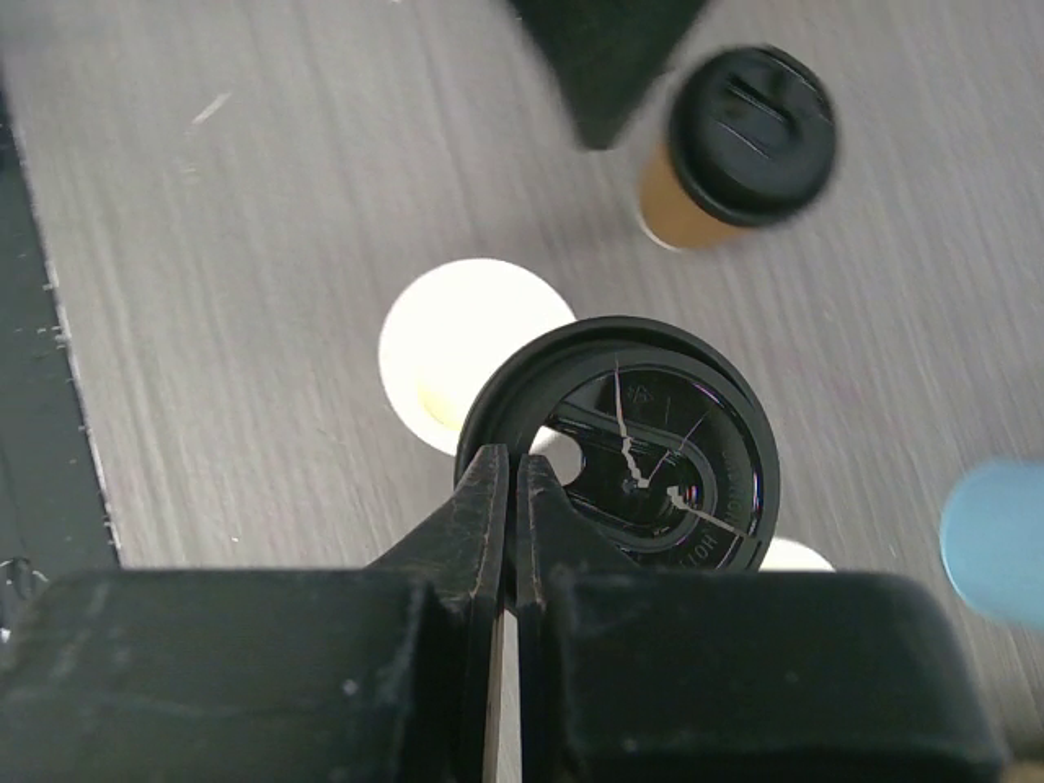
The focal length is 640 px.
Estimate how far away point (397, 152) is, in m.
0.372
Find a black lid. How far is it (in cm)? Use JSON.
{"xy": [752, 137], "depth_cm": 29.3}
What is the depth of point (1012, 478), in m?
0.383
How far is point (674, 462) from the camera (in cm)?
15.6
